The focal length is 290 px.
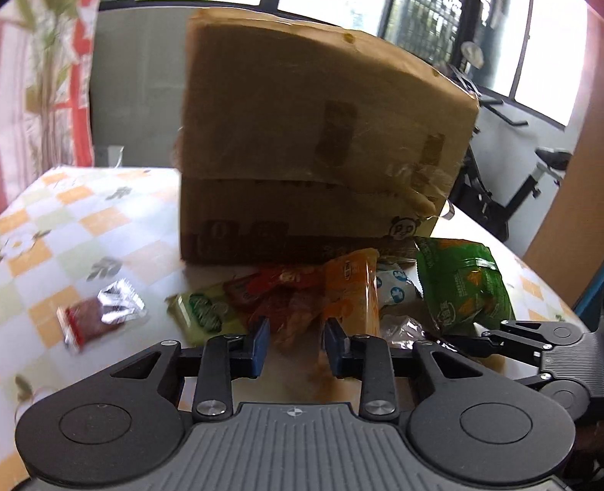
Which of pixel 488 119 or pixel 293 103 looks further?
pixel 488 119

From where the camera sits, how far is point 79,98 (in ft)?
1.566

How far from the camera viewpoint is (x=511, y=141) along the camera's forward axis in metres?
1.310

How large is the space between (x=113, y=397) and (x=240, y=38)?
0.688 feet

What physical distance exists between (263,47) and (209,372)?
0.651ft

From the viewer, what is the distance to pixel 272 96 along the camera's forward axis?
0.621 ft

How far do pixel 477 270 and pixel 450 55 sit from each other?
7.527 ft

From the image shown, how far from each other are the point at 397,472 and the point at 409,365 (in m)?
0.055

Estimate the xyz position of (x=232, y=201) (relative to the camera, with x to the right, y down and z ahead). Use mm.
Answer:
(-57, -37, 231)

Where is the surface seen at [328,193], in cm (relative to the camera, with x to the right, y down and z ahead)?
(2.4, -4.7, 25.3)

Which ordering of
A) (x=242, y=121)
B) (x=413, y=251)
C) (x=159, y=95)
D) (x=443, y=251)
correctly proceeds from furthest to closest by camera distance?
(x=159, y=95) > (x=413, y=251) > (x=443, y=251) > (x=242, y=121)

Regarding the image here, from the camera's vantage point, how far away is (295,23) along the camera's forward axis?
0.165 meters

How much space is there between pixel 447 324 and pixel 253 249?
7.51 inches

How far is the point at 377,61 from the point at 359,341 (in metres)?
0.207

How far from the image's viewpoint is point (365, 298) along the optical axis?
0.681 feet

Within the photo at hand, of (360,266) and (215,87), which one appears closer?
(215,87)

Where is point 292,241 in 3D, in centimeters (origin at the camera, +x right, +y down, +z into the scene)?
(-0.9, -0.3, 27.5)

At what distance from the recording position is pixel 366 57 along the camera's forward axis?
18.5 cm

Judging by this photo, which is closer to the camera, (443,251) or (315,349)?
(315,349)

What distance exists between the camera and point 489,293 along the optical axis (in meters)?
0.226

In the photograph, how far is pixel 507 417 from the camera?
4.5 centimetres

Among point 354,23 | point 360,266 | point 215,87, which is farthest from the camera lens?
point 354,23

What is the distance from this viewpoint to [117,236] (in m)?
0.269
